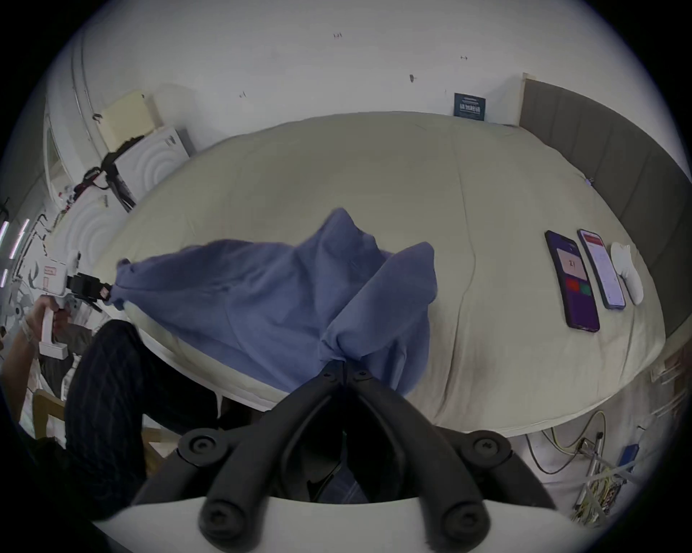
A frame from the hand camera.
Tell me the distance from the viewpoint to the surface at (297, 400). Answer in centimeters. 7 centimeters.
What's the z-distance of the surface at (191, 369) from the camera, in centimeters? 20 centimeters.
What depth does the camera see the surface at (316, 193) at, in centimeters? 34 centimeters.
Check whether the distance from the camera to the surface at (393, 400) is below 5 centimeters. No.
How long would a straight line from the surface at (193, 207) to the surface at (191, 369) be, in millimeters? 417 millimeters.
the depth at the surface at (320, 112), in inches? 35 inches.
